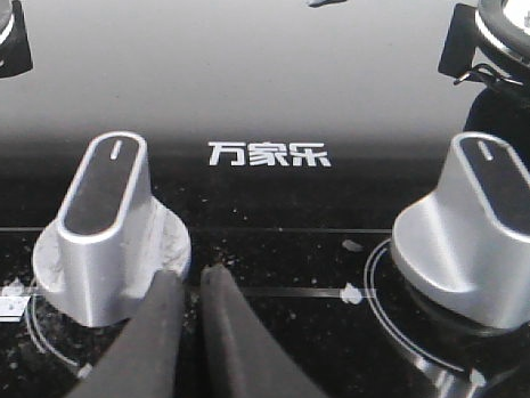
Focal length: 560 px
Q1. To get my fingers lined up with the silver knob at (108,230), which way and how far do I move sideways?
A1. The off-center distance of the silver knob at (108,230) from the gripper centerline is 1.8cm to the left.

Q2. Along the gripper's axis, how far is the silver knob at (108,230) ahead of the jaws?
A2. The silver knob at (108,230) lies ahead of the gripper tips, along the gripper axis, by 1.4cm.

